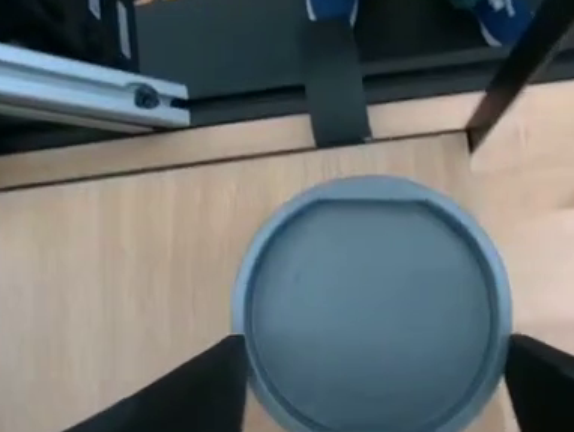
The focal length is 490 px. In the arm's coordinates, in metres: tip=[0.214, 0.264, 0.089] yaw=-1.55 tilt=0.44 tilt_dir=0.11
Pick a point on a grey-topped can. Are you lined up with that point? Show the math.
Grey-topped can: pixel (371, 315)
Going straight down, the gripper lands at: (384, 353)
Gap right in the image ≈ -0.003 m
Gap up in the image ≈ 0.008 m
Image right, in the arm's axes = (cos(yaw), sin(yaw)) = (cos(-1.55), sin(-1.55)) = (0.021, -1.000)
Image up, in the arm's axes = (-sin(yaw), cos(yaw)) = (1.000, 0.021)
Move = gap right × image right + gap up × image up = -0.003 × (0.021, -1.000) + 0.008 × (1.000, 0.021) = (0.008, 0.003) m
Goal = tip + move = (0.214, 0.264) + (0.008, 0.003) = (0.222, 0.267) m
Length of the move = √(0.008² + 0.003²) = 0.009 m
Lined up (within 0.02 m)? 0.009 < 0.02, so yes
